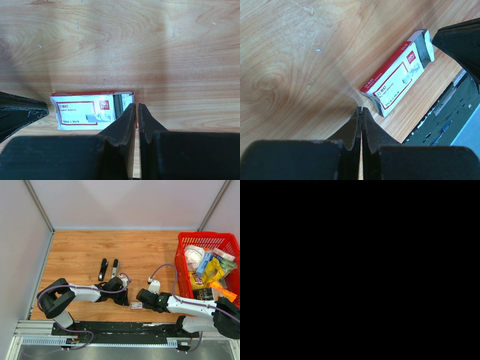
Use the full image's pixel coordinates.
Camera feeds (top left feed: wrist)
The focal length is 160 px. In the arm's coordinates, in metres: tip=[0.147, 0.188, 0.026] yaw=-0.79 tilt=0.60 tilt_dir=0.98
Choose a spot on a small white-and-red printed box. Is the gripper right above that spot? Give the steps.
Small white-and-red printed box: pixel (84, 111)
Going straight down, the gripper lands at: (133, 101)
Offset right in the image ≈ -0.047 m
Offset up in the image ≈ -0.008 m
Image right, in the arm's axes = (cos(yaw), sin(yaw)) = (cos(-0.79), sin(-0.79)) = (0.704, -0.710)
Image up, in the arm's axes = (-sin(yaw), cos(yaw)) = (0.710, 0.704)
Move = offset right × image right + offset up × image up = -0.047 × (0.704, -0.710) + (-0.008) × (0.710, 0.704) = (-0.039, 0.028) m
Target = tip + move = (0.147, 0.188) + (-0.039, 0.028) = (0.108, 0.216) m
Distance to move = √((-0.039)² + 0.028²) = 0.048 m
Lined up (within 0.02 m)? 0.048 ≥ 0.02, so no
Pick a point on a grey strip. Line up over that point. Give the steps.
Grey strip: pixel (118, 104)
Going straight down, the gripper lands at: (133, 101)
Offset right in the image ≈ -0.013 m
Offset up in the image ≈ 0.001 m
Image right, in the arm's axes = (cos(yaw), sin(yaw)) = (cos(-0.79), sin(-0.79)) = (0.704, -0.710)
Image up, in the arm's axes = (-sin(yaw), cos(yaw)) = (0.710, 0.704)
Move = offset right × image right + offset up × image up = -0.013 × (0.704, -0.710) + 0.001 × (0.710, 0.704) = (-0.008, 0.010) m
Target = tip + move = (0.147, 0.188) + (-0.008, 0.010) = (0.139, 0.198) m
Distance to move = √((-0.008)² + 0.010²) = 0.013 m
Lined up before the move (within 0.02 m)? 0.013 < 0.02, so yes
